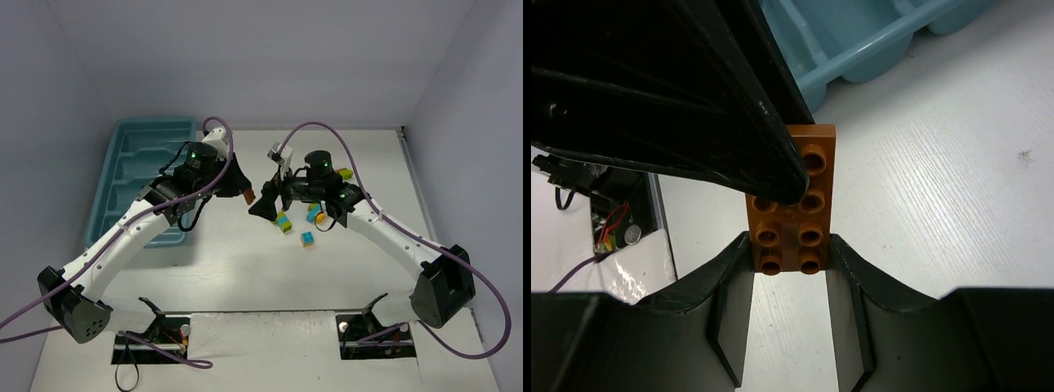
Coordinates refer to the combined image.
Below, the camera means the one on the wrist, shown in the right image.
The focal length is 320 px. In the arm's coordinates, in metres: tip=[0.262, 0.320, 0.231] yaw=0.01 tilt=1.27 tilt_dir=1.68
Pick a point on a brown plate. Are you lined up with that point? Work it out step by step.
Brown plate: pixel (813, 159)
Where the gripper would land, going straight down: (789, 239)
Offset right in the picture ~ 0.023 m
Offset up in the picture ~ 0.015 m
Picture right, in the arm's axes = (cos(yaw), sin(yaw)) = (cos(0.01), sin(0.01)) = (1.000, 0.010)
Picture up, in the arm's axes = (-sin(yaw), cos(yaw)) = (-0.010, 1.000)
Move = offset right * picture right + offset up * picture up = 0.023 * (1.000, 0.010) + 0.015 * (-0.010, 1.000) = (0.023, 0.015) m
New position = tip + move = (0.262, 0.320) + (0.023, 0.015) = (0.285, 0.335) m
Distance to move = sqrt(0.023**2 + 0.015**2) = 0.027 m
Lined up (within 0.02 m)? 0.027 >= 0.02, so no
